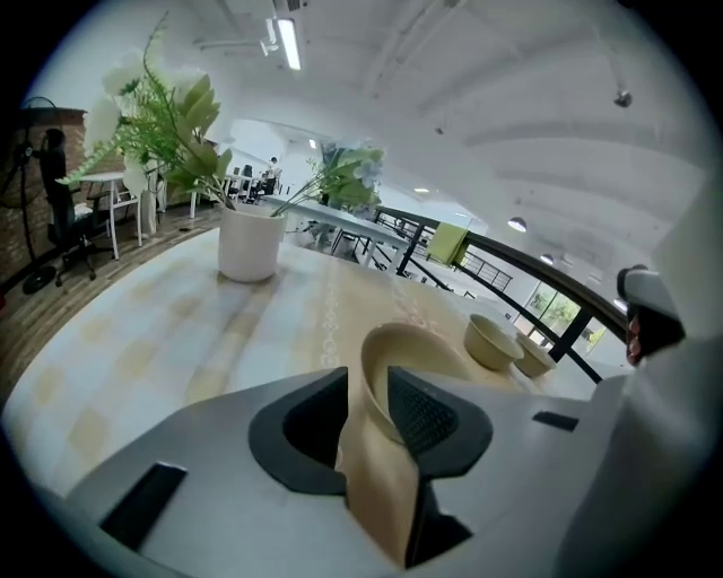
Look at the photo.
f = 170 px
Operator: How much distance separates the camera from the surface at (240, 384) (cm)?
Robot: It's 10.1 centimetres away.
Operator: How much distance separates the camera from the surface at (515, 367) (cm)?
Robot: It's 26.5 centimetres away.
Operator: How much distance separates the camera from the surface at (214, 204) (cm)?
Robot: It's 288.2 centimetres away.
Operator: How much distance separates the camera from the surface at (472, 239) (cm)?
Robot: It's 93.8 centimetres away.
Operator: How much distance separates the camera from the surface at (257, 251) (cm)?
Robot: It's 19.1 centimetres away.
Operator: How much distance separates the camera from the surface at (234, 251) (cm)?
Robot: It's 17.5 centimetres away.
